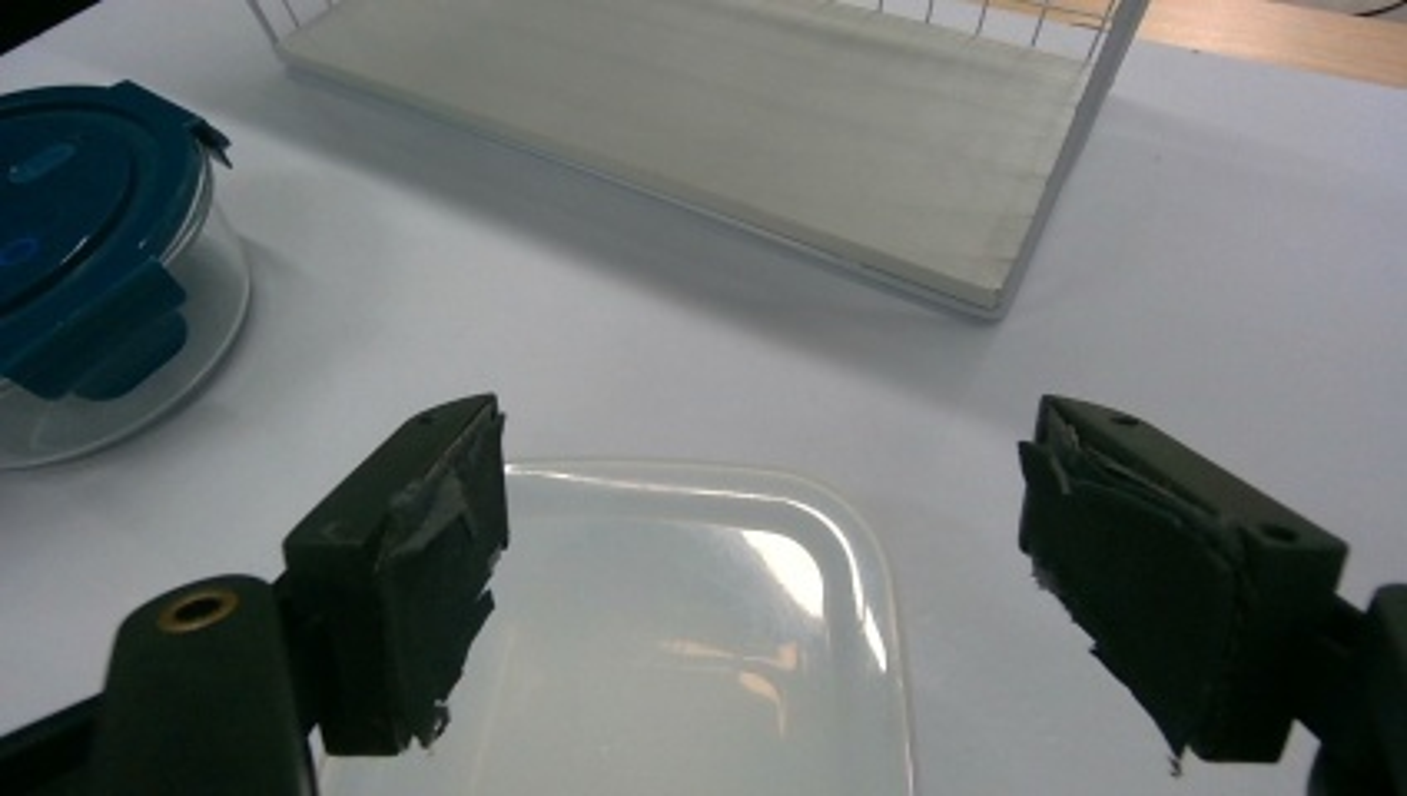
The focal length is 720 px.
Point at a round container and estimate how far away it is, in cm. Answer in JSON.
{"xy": [124, 273], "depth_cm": 21.4}
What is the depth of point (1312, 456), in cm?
22.5
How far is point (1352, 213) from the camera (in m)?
0.279
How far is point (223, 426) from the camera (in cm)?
26.5
